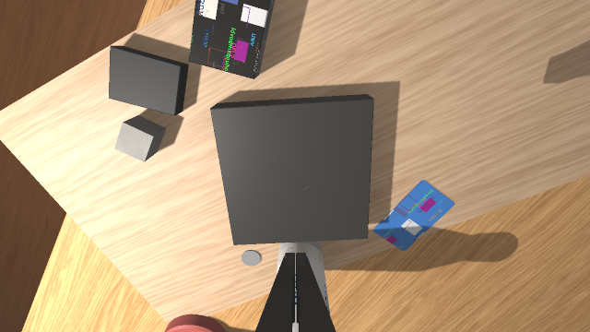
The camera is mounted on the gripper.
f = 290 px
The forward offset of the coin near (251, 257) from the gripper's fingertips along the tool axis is 7 inches.
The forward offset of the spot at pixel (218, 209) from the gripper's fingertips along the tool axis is 7 inches.
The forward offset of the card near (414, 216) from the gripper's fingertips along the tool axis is 7 inches.
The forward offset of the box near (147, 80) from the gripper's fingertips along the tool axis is 6 inches.
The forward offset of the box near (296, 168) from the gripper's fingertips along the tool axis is 6 inches.
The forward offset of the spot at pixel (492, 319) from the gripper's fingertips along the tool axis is 7 inches.
